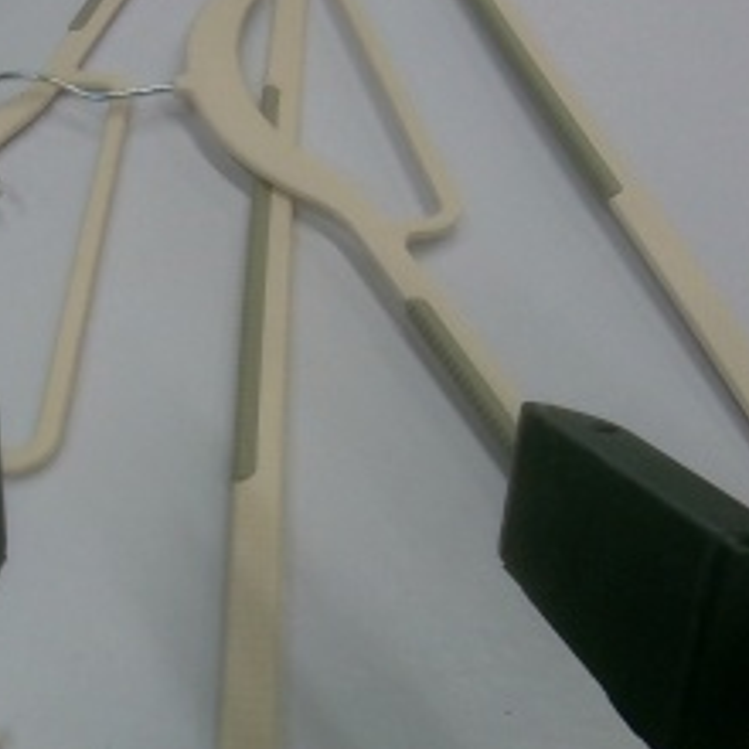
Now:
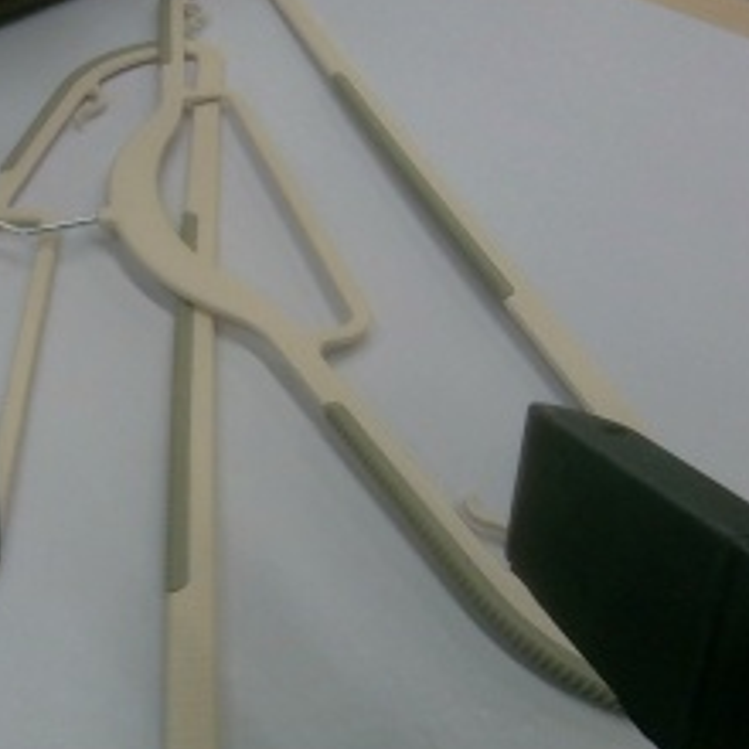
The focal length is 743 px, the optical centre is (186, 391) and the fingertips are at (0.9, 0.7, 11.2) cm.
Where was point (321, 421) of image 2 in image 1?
[402, 318]
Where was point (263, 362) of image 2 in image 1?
[343, 252]
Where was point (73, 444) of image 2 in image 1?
[140, 325]
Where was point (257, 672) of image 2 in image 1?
[322, 566]
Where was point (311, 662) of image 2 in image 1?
[378, 560]
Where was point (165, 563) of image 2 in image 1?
[232, 455]
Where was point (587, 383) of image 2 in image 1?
[693, 295]
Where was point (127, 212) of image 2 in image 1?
[204, 81]
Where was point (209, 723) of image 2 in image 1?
[272, 611]
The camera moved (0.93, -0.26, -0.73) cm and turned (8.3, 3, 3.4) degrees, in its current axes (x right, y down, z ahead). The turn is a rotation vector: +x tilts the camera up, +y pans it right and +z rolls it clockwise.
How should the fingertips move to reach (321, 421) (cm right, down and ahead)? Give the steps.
In image 1: (402, 318)
Lens distortion: small
Corrected for the turn = (402, 318) rotated by (-8.3, -3, -3.4) degrees = (358, 415)
Parallax in x = 358 - 321 = 37 px
Pixels from centre = 358 - 186 = 172 px
Depth = (focal length * move right - pixels from centre * move ahead) / parallax = (743 * 0.93 - 172 * (-0.73)) / 37 = (690.99 - (-125.56)) / 37 = 816.55 / 37 = 22.1 cm
Right of the camera = (x - centre x) * depth / focal length = (321 - 186) * 22.1 / 743 = 4.0 cm
Down from the camera = (y - centre y) * depth / focal length = (421 - 391) * 22.1 / 743 = 0.9 cm
Offset = (right, down, depth) - fingertips = (4.0, 0.9, 22.1) - (0.9, 0.7, 11.2) = (3.1, 0.2, 10.9) cm
Between the fingers? no
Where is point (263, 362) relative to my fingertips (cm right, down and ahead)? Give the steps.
In image 1: (343, 252)
Lens distortion: small
Corrected for the turn = (343, 252) rotated by (-8.3, -3, -3.4) degrees = (295, 354)
Parallax in x = 295 - 263 = 32 px
Pixels from centre = 295 - 186 = 109 px
Depth = (focal length * move right - pixels from centre * move ahead) / parallax = (743 * 0.93 - 109 * (-0.73)) / 32 = (690.99 - (-79.57)) / 32 = 770.56 / 32 = 24.1 cm
Right of the camera = (x - centre x) * depth / focal length = (263 - 186) * 24.1 / 743 = 2.5 cm
Down from the camera = (y - centre y) * depth / focal length = (362 - 391) * 24.1 / 743 = -0.9 cm
Offset = (right, down, depth) - fingertips = (2.5, -0.9, 24.1) - (0.9, 0.7, 11.2) = (1.6, -1.6, 12.9) cm
Between the fingers? no
